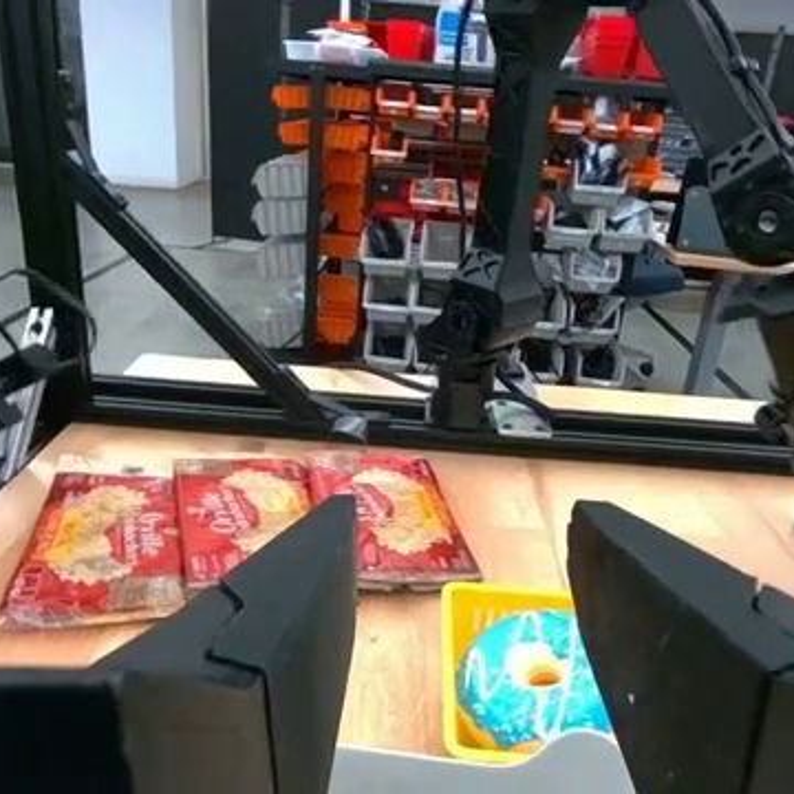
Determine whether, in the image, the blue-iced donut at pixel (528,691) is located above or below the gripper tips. Below.
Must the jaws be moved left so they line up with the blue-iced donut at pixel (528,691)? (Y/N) N.
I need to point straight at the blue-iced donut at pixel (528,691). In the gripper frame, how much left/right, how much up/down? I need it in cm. 4.9 to the right, 17.4 down
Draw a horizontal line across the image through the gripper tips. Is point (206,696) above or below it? Below.
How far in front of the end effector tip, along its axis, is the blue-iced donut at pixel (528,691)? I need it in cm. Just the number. 15.2
